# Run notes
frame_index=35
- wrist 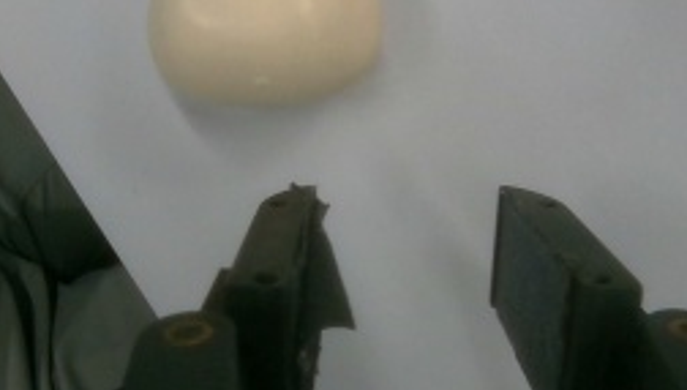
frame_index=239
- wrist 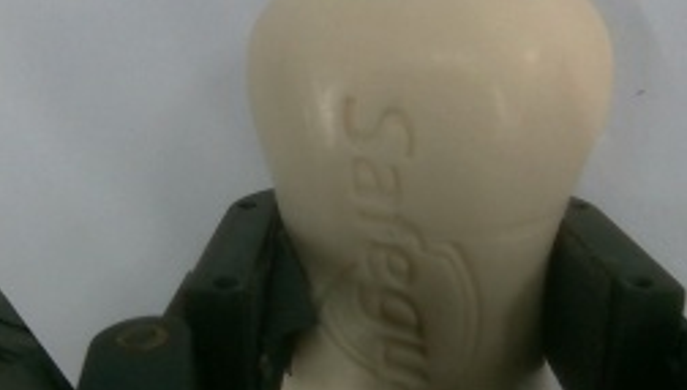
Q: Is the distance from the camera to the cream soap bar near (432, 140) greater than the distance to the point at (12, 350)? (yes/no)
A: No.
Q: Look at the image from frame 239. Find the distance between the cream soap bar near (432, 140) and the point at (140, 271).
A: Looks like 73 mm.
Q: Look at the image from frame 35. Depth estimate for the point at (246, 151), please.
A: Looks like 144 mm.
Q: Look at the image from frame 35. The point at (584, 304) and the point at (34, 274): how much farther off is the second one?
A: Roughly 172 mm.
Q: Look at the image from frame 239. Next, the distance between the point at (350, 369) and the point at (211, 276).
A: About 23 mm.
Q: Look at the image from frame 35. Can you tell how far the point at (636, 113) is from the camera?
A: Roughly 133 mm.
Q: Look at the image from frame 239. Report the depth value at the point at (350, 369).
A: Approximately 77 mm.
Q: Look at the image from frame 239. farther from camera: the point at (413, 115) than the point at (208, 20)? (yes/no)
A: No.
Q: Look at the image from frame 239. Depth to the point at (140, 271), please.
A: Estimated at 115 mm.
